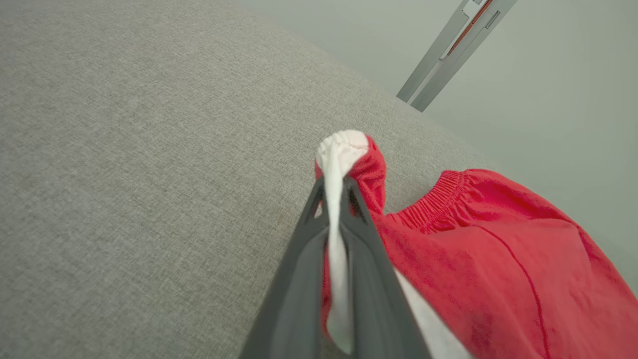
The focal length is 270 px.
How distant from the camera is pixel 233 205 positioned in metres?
0.159

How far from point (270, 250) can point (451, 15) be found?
1.920 feet

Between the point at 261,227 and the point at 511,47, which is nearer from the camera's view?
the point at 261,227

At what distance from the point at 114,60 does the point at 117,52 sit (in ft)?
0.038

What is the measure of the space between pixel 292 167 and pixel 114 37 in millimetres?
189

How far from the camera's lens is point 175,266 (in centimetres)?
13.1

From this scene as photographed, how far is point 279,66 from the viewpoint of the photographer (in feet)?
0.894

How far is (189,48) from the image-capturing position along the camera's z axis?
0.238 meters

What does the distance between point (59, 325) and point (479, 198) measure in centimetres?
25.3

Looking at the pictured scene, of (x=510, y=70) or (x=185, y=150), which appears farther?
(x=510, y=70)

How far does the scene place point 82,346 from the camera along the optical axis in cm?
10.4

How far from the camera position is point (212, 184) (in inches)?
6.39

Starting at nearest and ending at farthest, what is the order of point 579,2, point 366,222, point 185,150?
point 366,222, point 185,150, point 579,2

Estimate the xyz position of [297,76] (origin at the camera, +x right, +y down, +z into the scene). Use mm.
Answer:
(-23, -109, 274)

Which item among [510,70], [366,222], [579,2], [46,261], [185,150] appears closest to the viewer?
[366,222]

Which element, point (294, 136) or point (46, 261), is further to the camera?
point (294, 136)

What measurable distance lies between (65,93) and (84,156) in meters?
0.056

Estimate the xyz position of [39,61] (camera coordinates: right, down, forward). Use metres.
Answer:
(-0.193, -0.081, 0.173)

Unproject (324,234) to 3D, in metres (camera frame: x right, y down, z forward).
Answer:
(0.002, 0.016, 0.077)

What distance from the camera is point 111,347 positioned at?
4.23 inches

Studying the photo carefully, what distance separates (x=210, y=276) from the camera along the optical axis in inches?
5.25

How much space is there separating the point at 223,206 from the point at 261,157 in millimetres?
46

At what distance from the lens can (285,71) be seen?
27.1 centimetres
